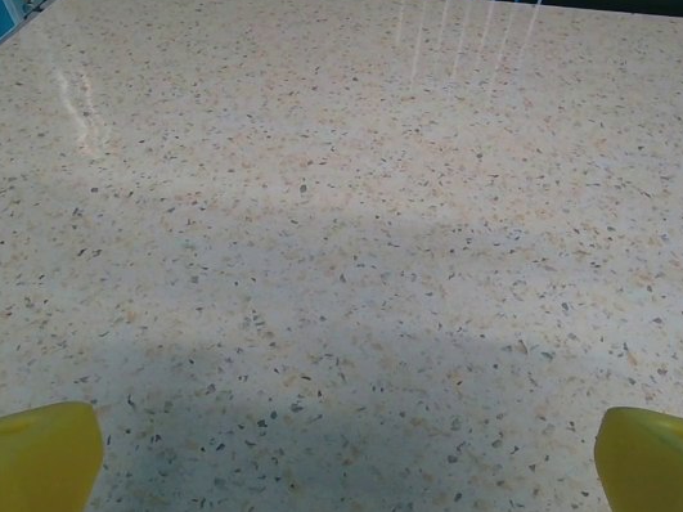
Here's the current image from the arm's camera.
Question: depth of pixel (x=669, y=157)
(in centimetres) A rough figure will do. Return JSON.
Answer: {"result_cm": 27}

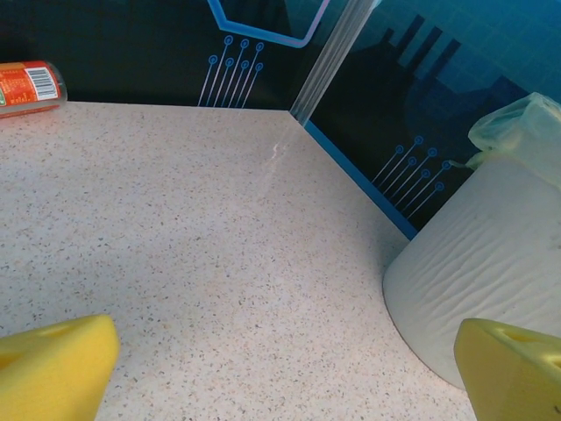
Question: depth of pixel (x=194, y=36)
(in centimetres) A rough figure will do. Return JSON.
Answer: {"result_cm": 55}

